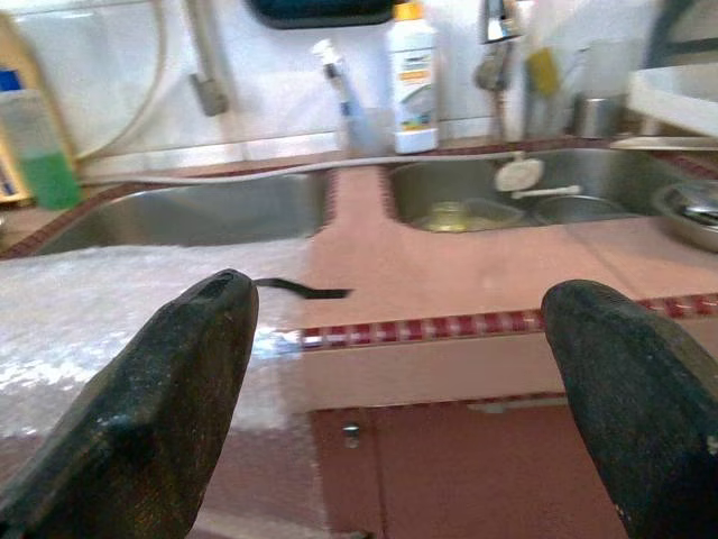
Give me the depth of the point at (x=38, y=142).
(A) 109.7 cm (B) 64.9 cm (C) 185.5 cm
(B) 64.9 cm
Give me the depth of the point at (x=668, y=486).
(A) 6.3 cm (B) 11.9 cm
(A) 6.3 cm
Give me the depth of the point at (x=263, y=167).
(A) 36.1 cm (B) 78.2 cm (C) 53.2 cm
(B) 78.2 cm
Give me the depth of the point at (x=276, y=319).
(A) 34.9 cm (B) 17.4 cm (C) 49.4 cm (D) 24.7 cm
(A) 34.9 cm
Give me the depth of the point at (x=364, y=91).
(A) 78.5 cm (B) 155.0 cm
(A) 78.5 cm
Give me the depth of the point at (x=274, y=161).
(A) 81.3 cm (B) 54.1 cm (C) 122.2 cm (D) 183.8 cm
(A) 81.3 cm
